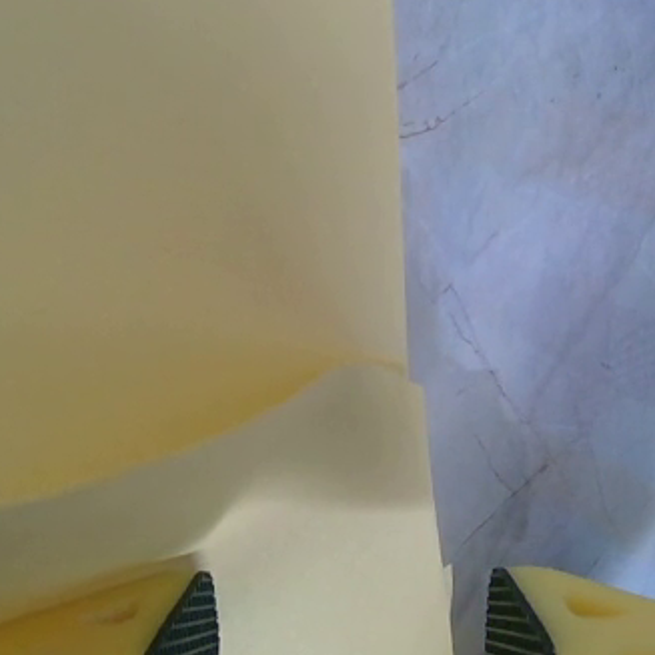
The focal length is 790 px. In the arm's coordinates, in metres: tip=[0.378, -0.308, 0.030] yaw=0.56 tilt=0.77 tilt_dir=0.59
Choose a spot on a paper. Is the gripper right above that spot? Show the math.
Paper: pixel (49, 187)
Spot straight below the gripper: (280, 557)
Gap right in the image ~ -0.022 m
Gap up in the image ~ 0.053 m
Image right, in the arm's axes = (cos(yaw), sin(yaw)) = (cos(0.56), sin(0.56)) = (0.847, 0.531)
Image up, in the arm's axes = (-sin(yaw), cos(yaw)) = (-0.531, 0.847)
Move = gap right * image right + gap up * image up = -0.022 * (0.847, 0.531) + 0.053 * (-0.531, 0.847) = (-0.047, 0.033) m
Goal = tip + move = (0.378, -0.308) + (-0.047, 0.033) = (0.331, -0.275) m
Distance to move = sqrt((-0.047)**2 + 0.033**2) = 0.057 m
Lined up (within 0.02 m)? 0.057 >= 0.02, so no
